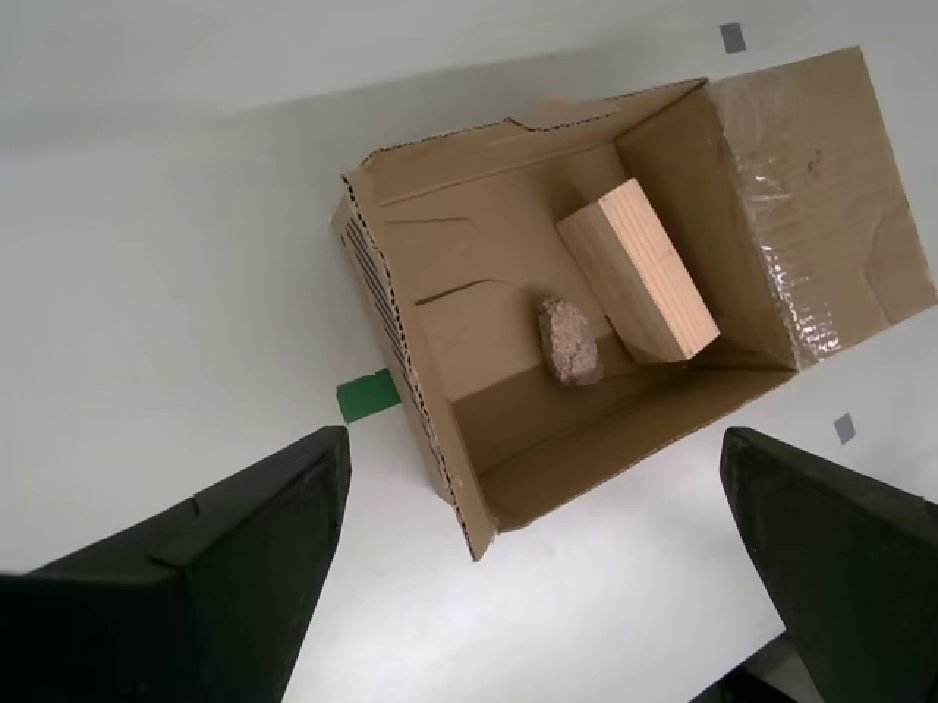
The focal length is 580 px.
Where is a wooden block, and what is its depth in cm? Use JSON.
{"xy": [620, 245], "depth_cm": 37.7}
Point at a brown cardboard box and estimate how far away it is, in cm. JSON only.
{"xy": [767, 175], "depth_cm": 35.2}
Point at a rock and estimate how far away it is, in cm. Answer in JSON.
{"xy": [567, 340], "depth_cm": 39.8}
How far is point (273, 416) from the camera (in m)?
0.358
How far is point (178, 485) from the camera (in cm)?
33.7
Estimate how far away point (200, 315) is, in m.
0.344
